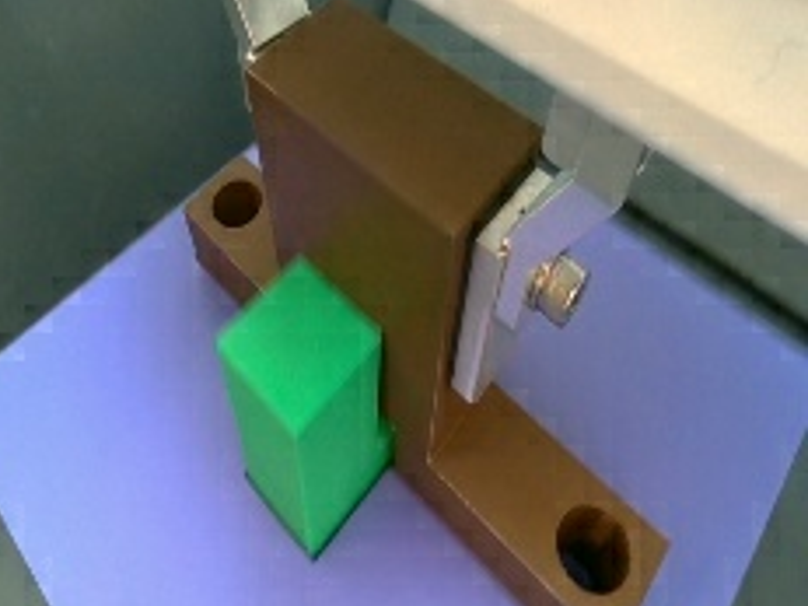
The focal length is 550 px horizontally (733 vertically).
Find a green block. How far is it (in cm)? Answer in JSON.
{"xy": [299, 397], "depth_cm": 13.1}
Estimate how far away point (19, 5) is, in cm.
23.5
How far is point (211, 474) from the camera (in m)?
0.181
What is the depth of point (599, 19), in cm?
6.6
